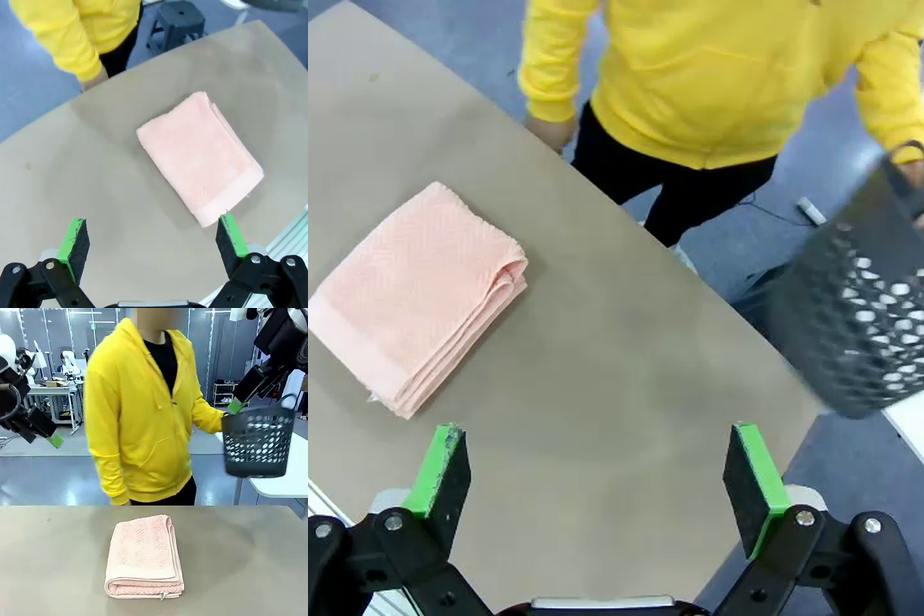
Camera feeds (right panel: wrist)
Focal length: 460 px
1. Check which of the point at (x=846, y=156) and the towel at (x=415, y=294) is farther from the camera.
The point at (x=846, y=156).
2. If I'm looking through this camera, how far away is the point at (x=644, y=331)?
Around 669 mm.
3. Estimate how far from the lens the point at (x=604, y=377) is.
Around 637 mm.
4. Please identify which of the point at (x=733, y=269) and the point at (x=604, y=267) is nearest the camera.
The point at (x=604, y=267).
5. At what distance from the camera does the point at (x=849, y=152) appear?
Around 2144 mm.
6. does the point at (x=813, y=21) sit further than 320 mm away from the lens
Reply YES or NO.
YES.
